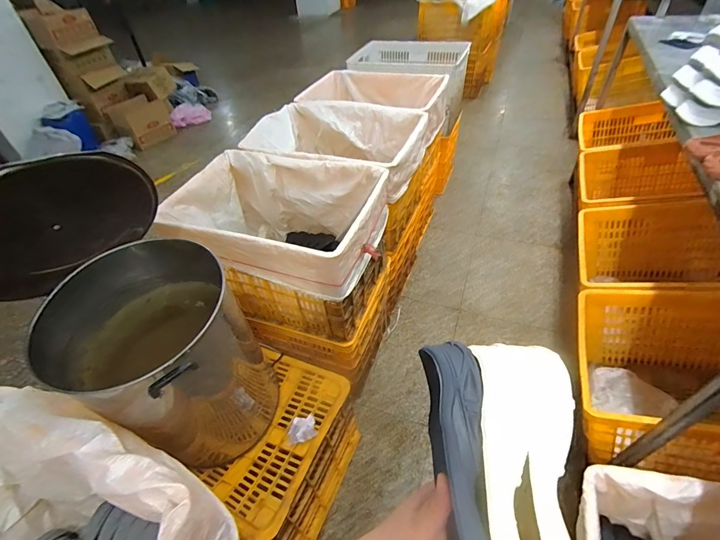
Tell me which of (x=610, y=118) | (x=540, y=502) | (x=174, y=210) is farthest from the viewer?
(x=610, y=118)

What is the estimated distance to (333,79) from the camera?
2.069 metres

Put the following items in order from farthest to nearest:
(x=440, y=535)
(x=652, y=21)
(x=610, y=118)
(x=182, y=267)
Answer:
(x=610, y=118) → (x=652, y=21) → (x=182, y=267) → (x=440, y=535)

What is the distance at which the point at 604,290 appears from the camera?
119.8cm

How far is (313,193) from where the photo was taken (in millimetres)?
1338

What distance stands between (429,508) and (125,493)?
55.4 cm

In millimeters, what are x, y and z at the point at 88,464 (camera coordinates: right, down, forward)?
(-467, 335, 603)

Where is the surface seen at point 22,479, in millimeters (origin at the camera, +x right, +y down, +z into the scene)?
(-762, 473, 789)

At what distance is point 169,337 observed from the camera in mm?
952

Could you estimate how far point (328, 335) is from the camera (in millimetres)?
1226

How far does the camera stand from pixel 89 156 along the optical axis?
0.602 meters

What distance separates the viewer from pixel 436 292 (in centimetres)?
191.8

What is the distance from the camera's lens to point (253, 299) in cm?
126.4

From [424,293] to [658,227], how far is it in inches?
40.87

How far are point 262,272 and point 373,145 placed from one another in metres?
0.903

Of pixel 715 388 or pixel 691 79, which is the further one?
pixel 691 79

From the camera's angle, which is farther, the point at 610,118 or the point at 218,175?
the point at 610,118

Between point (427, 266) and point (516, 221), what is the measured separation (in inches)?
28.16

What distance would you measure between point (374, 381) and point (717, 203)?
120.7 cm

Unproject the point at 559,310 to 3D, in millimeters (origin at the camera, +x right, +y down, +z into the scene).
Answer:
(973, 200, 1766)

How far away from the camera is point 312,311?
46.55 inches

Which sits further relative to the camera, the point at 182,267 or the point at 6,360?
the point at 6,360

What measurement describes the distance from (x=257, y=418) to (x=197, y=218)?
723 mm
